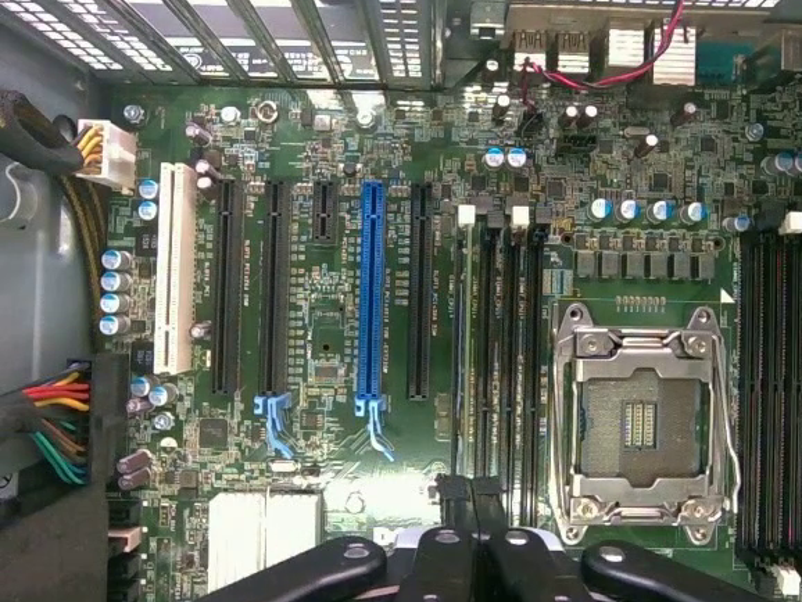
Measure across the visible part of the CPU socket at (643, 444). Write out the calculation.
Physical size ≈ 8.3 cm
Edges: (642, 523), (645, 327)
Apparent size = sqrt((645 - 642)^2 + (523 - 327)^2) = 196 px
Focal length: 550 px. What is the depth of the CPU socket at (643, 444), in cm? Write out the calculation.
Depth = focal length * physical size / apparent size = 550 * 8.3 / 196 = 23.3 cm
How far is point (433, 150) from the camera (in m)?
0.236
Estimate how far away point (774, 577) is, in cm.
22.0
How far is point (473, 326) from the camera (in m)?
0.233
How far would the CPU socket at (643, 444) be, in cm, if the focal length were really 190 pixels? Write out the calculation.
Depth = focal length * physical size / apparent size = 190 * 8.3 / 196 = 8.0 cm
